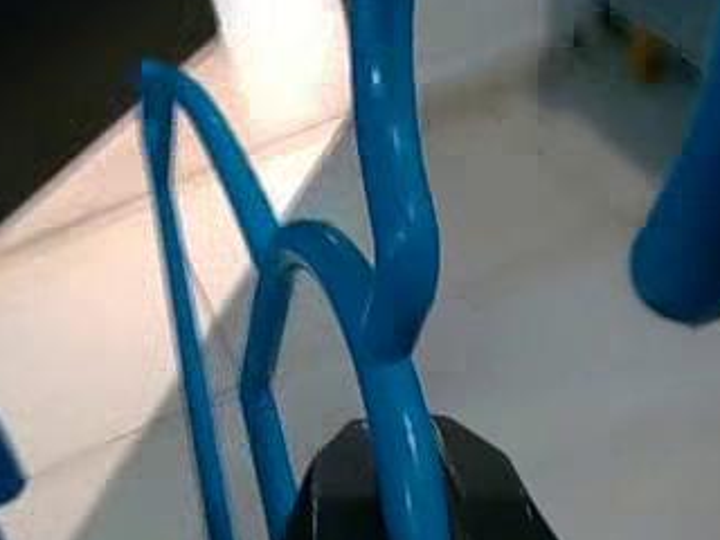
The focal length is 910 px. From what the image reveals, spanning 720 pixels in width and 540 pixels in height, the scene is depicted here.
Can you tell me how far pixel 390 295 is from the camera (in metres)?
0.077

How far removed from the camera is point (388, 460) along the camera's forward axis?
7.6 cm

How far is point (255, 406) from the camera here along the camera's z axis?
13.6 centimetres

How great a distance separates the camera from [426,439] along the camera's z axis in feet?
0.251

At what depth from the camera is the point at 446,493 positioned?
0.249 feet
